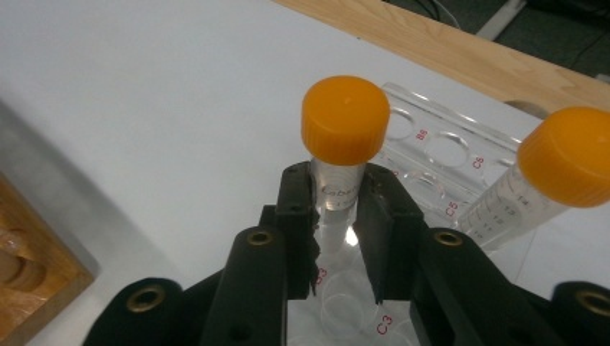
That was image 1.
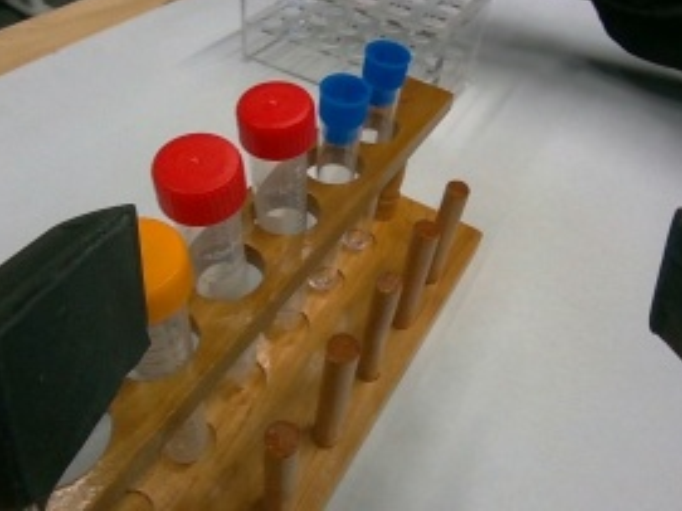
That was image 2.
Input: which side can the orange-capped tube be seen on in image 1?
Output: right
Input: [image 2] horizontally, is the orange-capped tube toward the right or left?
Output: left
